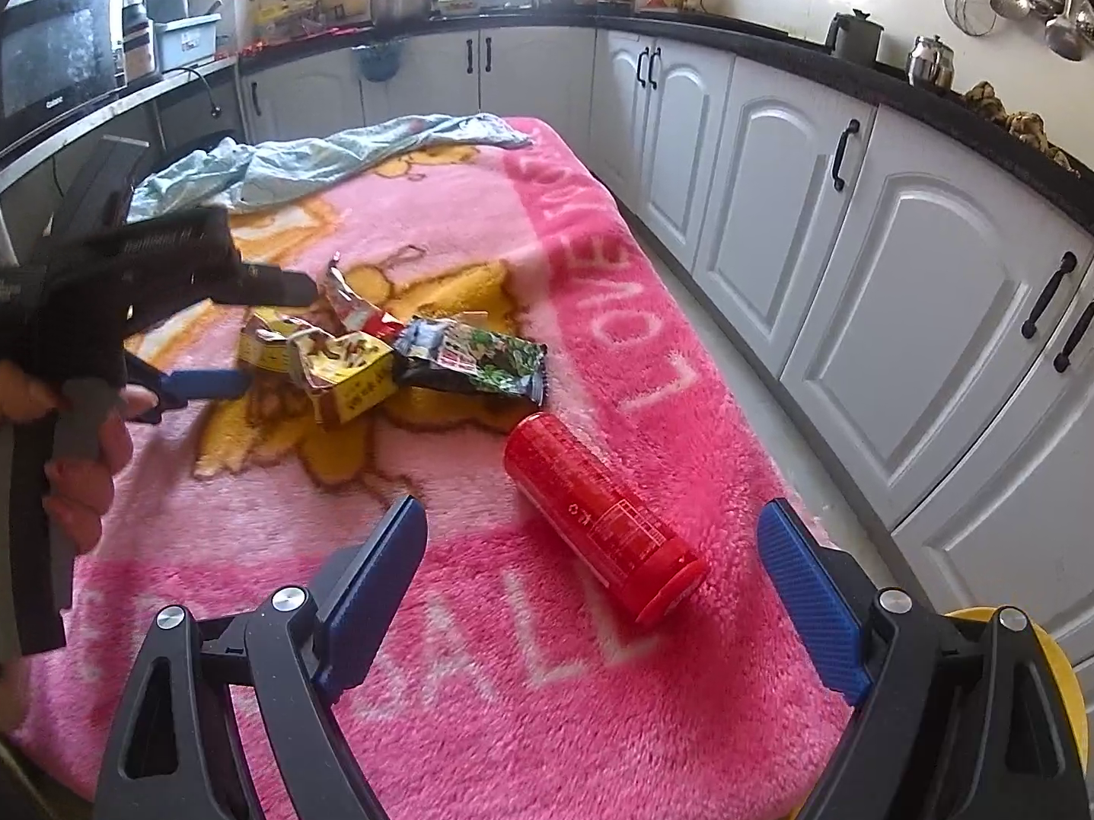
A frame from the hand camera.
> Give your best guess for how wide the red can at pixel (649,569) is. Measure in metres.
0.030 m
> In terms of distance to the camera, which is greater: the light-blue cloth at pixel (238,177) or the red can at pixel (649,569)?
the light-blue cloth
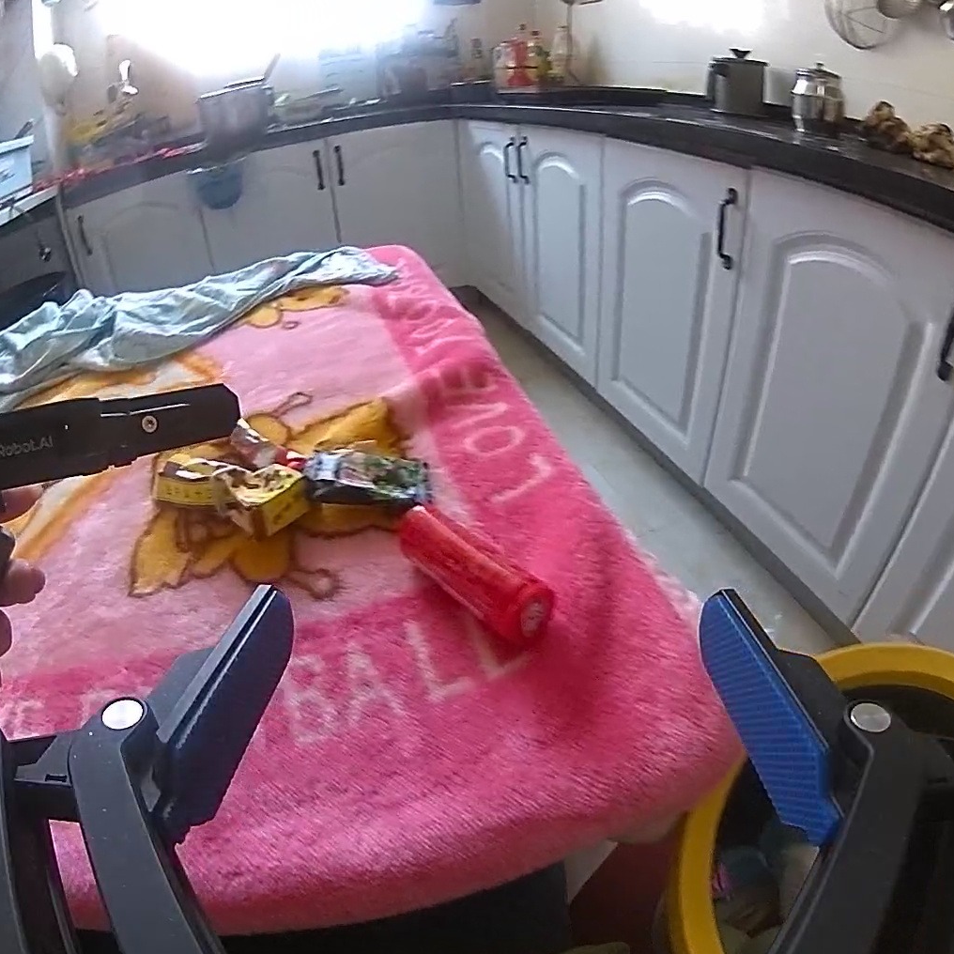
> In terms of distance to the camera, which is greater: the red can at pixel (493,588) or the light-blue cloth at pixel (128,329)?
the light-blue cloth
